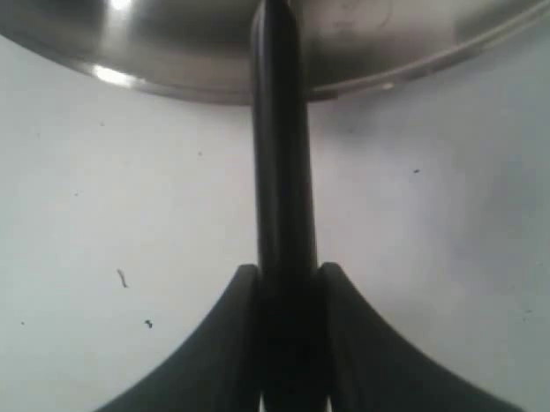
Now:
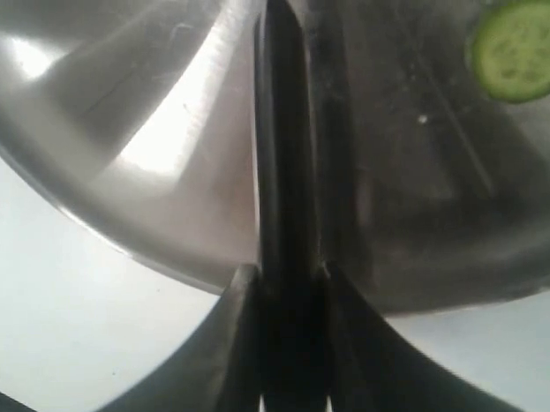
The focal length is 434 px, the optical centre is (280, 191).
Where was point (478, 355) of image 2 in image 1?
[447, 222]
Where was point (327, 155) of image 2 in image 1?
out of view
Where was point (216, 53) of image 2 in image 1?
out of view
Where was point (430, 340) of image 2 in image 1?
[396, 212]
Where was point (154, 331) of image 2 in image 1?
[73, 252]
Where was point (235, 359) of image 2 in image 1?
on the gripper
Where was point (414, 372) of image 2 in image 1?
on the gripper
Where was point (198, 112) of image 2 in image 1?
out of view
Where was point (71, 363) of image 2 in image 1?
out of view
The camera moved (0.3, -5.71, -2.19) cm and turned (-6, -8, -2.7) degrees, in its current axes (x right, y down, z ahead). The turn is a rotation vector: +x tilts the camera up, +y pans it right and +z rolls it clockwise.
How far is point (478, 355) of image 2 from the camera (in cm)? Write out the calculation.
Match in image 1: (447, 222)
Lens distortion: small
With the camera's turn undone = (447, 222) rotated by (6, 8, 2.7) degrees = (520, 187)
Disparity in y = 187 − 355 = -168 px
Pixels from centre = 187 − 191 = -4 px
Depth = (focal length × move down − pixels from centre × move ahead) ÷ disparity = (434 × (-5.71) − (-4) × (-2.19)) ÷ (-168) = (-2478.14 − 8.76) ÷ (-168) = -2486.9 ÷ (-168) = 14.8 cm
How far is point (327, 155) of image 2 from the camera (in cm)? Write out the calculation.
Match in image 1: out of view, so can't triangulate
Depth by eye ≈ 13.3 cm
